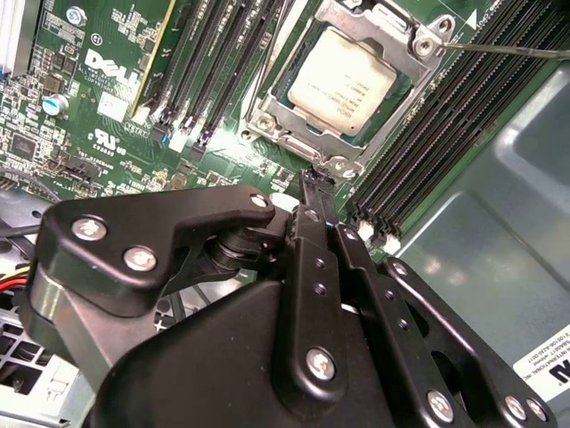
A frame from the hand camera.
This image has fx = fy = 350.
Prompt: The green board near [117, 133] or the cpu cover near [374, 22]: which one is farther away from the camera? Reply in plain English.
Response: For the green board near [117, 133] versus the cpu cover near [374, 22], the deeper object is the green board.

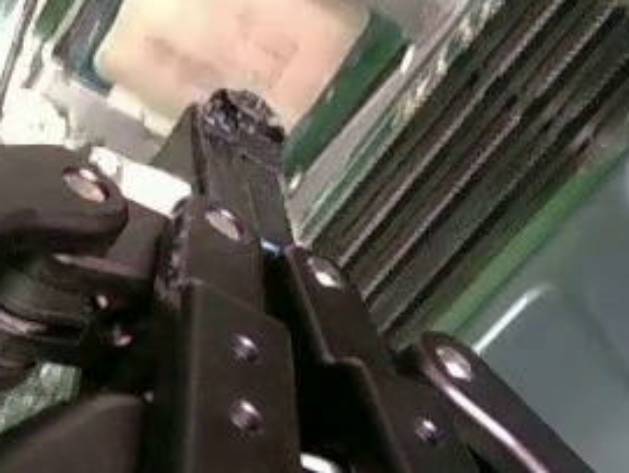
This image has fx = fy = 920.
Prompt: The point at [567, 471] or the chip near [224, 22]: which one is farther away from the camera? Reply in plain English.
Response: For the point at [567, 471] versus the chip near [224, 22], the deeper object is the chip near [224, 22].

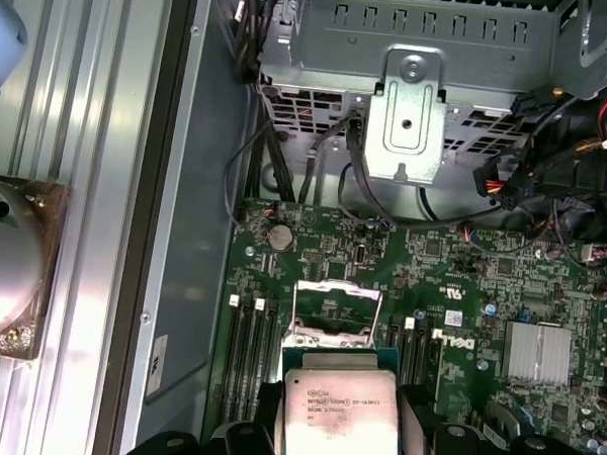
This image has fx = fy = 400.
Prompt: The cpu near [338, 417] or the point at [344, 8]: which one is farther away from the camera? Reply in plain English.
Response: For the cpu near [338, 417] versus the point at [344, 8], the deeper object is the point at [344, 8].

